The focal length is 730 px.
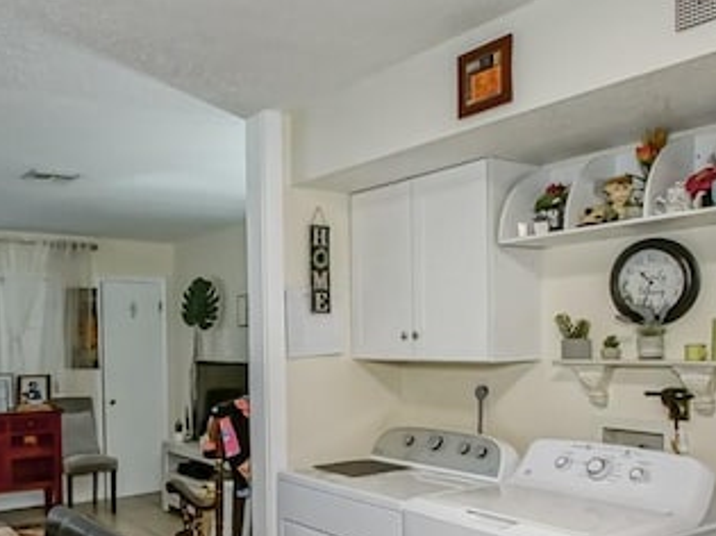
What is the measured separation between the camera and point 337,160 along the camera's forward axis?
2.87 metres

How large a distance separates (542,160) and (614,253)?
42cm

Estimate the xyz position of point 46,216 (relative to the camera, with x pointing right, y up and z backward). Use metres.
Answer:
(-2.31, 0.38, -5.20)

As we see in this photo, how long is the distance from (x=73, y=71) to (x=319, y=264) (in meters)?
1.24

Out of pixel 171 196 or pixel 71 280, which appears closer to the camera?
pixel 171 196

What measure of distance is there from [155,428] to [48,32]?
4948 millimetres

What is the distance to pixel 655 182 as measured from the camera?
2497 mm

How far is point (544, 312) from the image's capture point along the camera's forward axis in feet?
9.71

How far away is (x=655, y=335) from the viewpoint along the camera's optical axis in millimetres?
2594

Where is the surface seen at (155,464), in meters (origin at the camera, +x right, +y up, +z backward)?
(-1.88, -1.83, -6.50)

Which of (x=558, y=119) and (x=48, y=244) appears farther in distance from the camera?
(x=48, y=244)

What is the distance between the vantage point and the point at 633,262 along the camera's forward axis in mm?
2699

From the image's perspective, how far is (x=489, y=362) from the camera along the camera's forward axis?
2.85 metres

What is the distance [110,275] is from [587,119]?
4.97 m

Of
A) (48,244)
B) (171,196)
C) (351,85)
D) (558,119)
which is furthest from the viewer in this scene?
(48,244)

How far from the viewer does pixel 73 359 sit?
601 centimetres

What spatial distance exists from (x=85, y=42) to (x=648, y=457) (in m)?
2.19

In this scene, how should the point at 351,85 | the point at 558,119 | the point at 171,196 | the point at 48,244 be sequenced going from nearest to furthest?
the point at 558,119
the point at 351,85
the point at 171,196
the point at 48,244

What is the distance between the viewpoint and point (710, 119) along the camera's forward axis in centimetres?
246

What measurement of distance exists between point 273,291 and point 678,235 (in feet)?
4.75

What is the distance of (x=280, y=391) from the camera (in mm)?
2972

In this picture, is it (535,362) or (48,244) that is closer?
(535,362)

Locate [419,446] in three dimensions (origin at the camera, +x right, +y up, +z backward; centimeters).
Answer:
(24, -74, -302)
